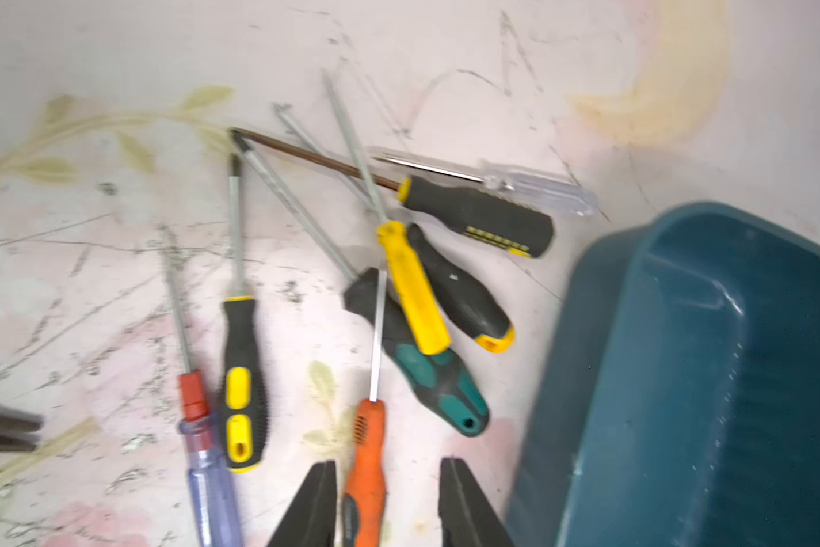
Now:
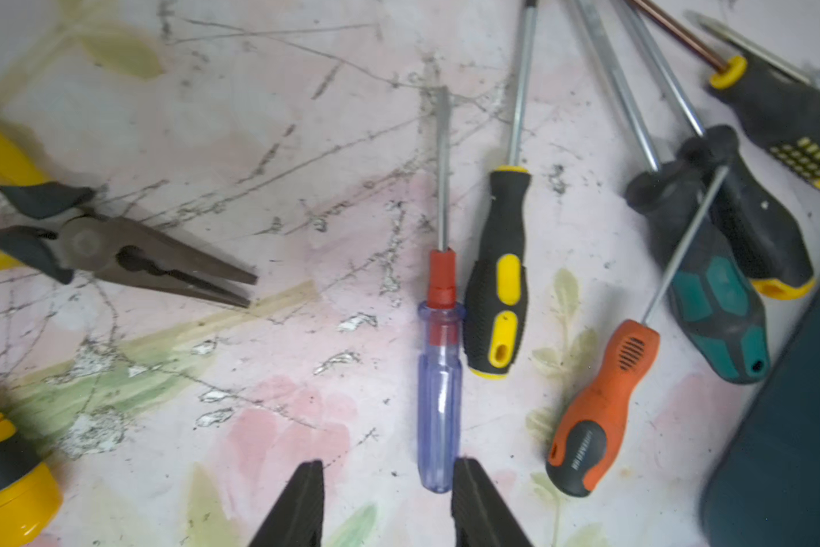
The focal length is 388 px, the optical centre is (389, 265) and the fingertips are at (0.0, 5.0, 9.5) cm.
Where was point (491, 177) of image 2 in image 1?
[224, 305]
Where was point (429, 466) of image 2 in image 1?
out of view
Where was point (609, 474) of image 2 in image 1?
[399, 533]
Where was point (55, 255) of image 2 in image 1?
out of view
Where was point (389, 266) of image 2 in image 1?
[158, 390]
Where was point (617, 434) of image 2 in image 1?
[370, 501]
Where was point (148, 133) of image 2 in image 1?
out of view
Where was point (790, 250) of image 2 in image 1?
[484, 309]
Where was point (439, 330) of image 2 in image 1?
[192, 439]
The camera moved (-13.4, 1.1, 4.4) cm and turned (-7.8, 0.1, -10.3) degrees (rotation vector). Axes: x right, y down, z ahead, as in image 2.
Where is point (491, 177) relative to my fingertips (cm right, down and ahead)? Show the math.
Same point in image 1: (224, 305)
Lens distortion: small
Without the rotation = (224, 305) rotated by (7.8, -0.1, 10.3) degrees = (223, 222)
Disparity in x = 223 - 491 = -268 px
Pixels from centre = 223 - 389 = -166 px
Depth = (focal length × move right - pixels from centre × move ahead) / disparity = (388 × (-13.4) - (-166) × 4.4) / (-268) = (-5199.2 - (-730.4)) / (-268) = -4468.8 / (-268) = 16.7 cm
Right of the camera ≈ 4.4 cm
Down from the camera ≈ -3.6 cm
From the fingertips = (right, down, depth) - fingertips = (4.4, -3.6, 16.7) - (0.0, 5.0, 9.5) = (4.4, -8.6, 7.2) cm
Would closing now pinch that exact spot? no
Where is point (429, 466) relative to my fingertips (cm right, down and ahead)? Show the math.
Same point in image 1: out of view, so can't triangulate
Depth by eye ≈ 17.4 cm
Right of the camera ≈ 1.8 cm
Down from the camera ≈ 8.4 cm
From the fingertips = (right, down, depth) - fingertips = (1.8, 8.4, 17.4) - (0.0, 5.0, 9.5) = (1.8, 3.4, 7.9) cm
Would closing now pinch that exact spot? no
